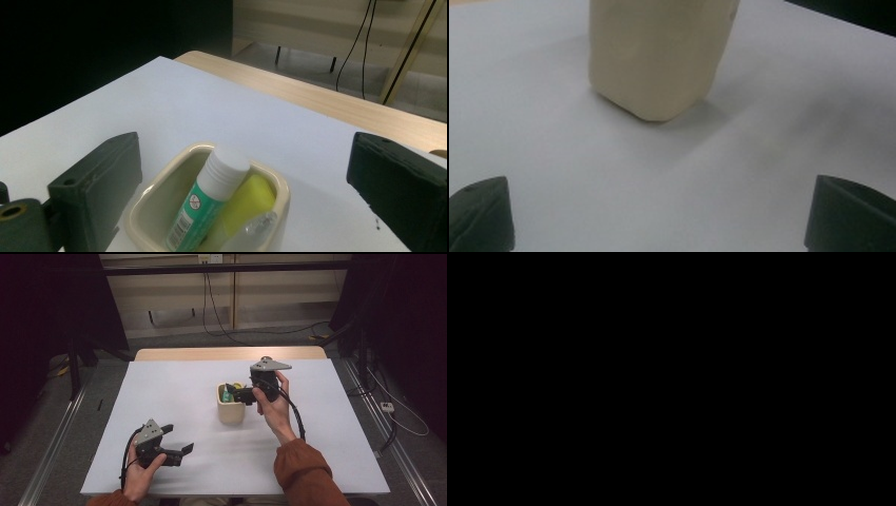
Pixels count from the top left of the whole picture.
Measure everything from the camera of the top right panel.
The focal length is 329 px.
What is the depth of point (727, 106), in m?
0.27
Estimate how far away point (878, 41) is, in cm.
43.5
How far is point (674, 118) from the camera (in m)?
0.25
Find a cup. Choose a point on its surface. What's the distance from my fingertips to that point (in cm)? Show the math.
Where the fingertips would meet: at (655, 190), depth ≈ 11.4 cm
Cup: at (658, 48), depth ≈ 19.7 cm
Ahead = object depth - fingertip depth = 19.7 - 11.4 = 8.3 cm
Right of the fingertips ≈ 0.9 cm
Down from the fingertips ≈ -8.0 cm
Straight-line distance = sqrt(ahead^2 + right^2 + down^2) = sqrt(8.3^2 + 0.9^2 + (-8.0)^2) = 11.6 cm
